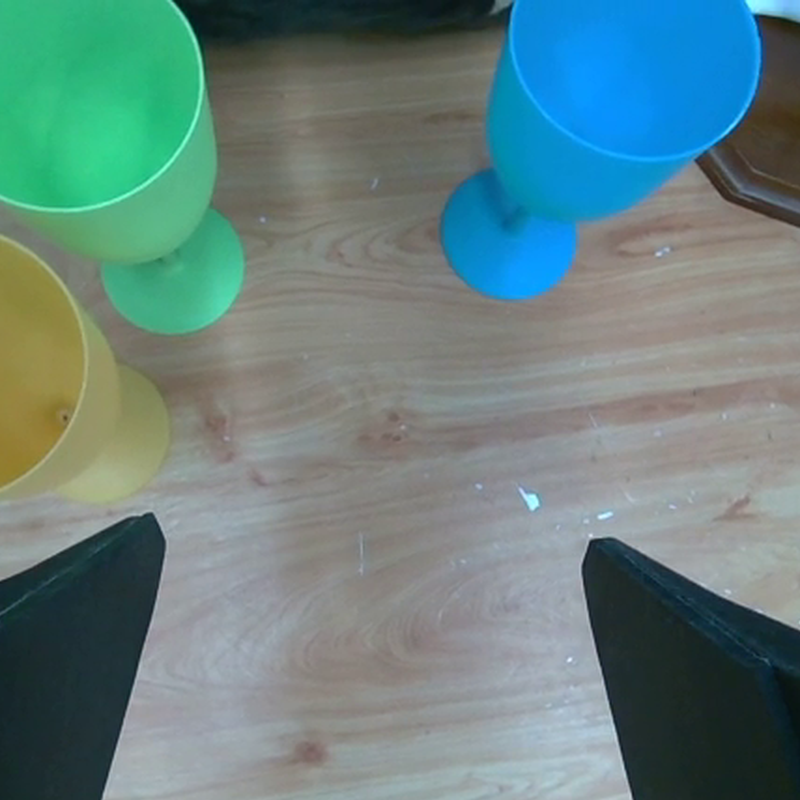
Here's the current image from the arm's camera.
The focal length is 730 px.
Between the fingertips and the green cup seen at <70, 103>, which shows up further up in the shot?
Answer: the green cup seen at <70, 103>
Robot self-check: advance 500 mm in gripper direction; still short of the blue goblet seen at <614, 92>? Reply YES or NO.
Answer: NO
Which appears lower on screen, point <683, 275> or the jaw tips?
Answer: the jaw tips
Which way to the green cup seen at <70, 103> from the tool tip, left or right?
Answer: left
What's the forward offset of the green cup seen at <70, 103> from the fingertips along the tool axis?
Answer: 0.202 m
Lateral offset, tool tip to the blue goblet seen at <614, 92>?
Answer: 0.096 m to the right
